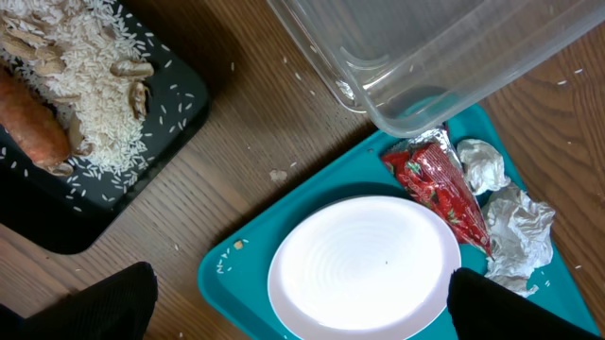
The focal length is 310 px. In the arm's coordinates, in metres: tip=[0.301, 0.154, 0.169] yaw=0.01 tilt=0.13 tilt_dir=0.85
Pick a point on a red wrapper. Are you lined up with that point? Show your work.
Red wrapper: pixel (425, 171)
Going straight down, the gripper lands at: (285, 136)
Offset right in the image ≈ 0.112 m
Offset up in the image ≈ -0.021 m
Image right, in the arm's axes = (cos(yaw), sin(yaw)) = (cos(0.01), sin(0.01)) = (1.000, 0.010)
Image up, in the arm's axes = (-sin(yaw), cos(yaw)) = (-0.010, 1.000)
Move = offset right × image right + offset up × image up = 0.112 × (1.000, 0.010) + (-0.021) × (-0.010, 1.000) = (0.112, -0.020) m
Target = tip + move = (0.301, 0.154) + (0.112, -0.020) = (0.413, 0.134) m
Length of the move = √(0.112² + (-0.020)²) = 0.114 m
Lined up (within 0.02 m)? 0.114 ≥ 0.02, so no
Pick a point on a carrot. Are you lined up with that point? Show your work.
Carrot: pixel (28, 121)
Going straight down, the gripper lands at: (285, 136)
Offset right in the image ≈ -0.178 m
Offset up in the image ≈ 0.022 m
Image right, in the arm's axes = (cos(yaw), sin(yaw)) = (cos(0.01), sin(0.01)) = (1.000, 0.010)
Image up, in the arm's axes = (-sin(yaw), cos(yaw)) = (-0.010, 1.000)
Move = offset right × image right + offset up × image up = -0.178 × (1.000, 0.010) + 0.022 × (-0.010, 1.000) = (-0.178, 0.020) m
Target = tip + move = (0.301, 0.154) + (-0.178, 0.020) = (0.123, 0.174) m
Length of the move = √((-0.178)² + 0.020²) = 0.179 m
Lined up (within 0.02 m)? 0.179 ≥ 0.02, so no
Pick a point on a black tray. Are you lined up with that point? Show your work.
Black tray: pixel (39, 212)
Going straight down, the gripper lands at: (285, 136)
Offset right in the image ≈ -0.204 m
Offset up in the image ≈ -0.057 m
Image right, in the arm's axes = (cos(yaw), sin(yaw)) = (cos(0.01), sin(0.01)) = (1.000, 0.010)
Image up, in the arm's axes = (-sin(yaw), cos(yaw)) = (-0.010, 1.000)
Move = offset right × image right + offset up × image up = -0.204 × (1.000, 0.010) + (-0.057) × (-0.010, 1.000) = (-0.203, -0.059) m
Target = tip + move = (0.301, 0.154) + (-0.203, -0.059) = (0.098, 0.095) m
Length of the move = √((-0.203)² + (-0.059)²) = 0.211 m
Lined up (within 0.02 m)? 0.211 ≥ 0.02, so no
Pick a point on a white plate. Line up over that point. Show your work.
White plate: pixel (366, 260)
Going straight down, the gripper lands at: (285, 136)
Offset right in the image ≈ 0.078 m
Offset up in the image ≈ -0.124 m
Image right, in the arm's axes = (cos(yaw), sin(yaw)) = (cos(0.01), sin(0.01)) = (1.000, 0.010)
Image up, in the arm's axes = (-sin(yaw), cos(yaw)) = (-0.010, 1.000)
Move = offset right × image right + offset up × image up = 0.078 × (1.000, 0.010) + (-0.124) × (-0.010, 1.000) = (0.079, -0.123) m
Target = tip + move = (0.301, 0.154) + (0.079, -0.123) = (0.380, 0.031) m
Length of the move = √(0.079² + (-0.123)²) = 0.146 m
Already lined up (within 0.02 m)? 0.146 ≥ 0.02, so no
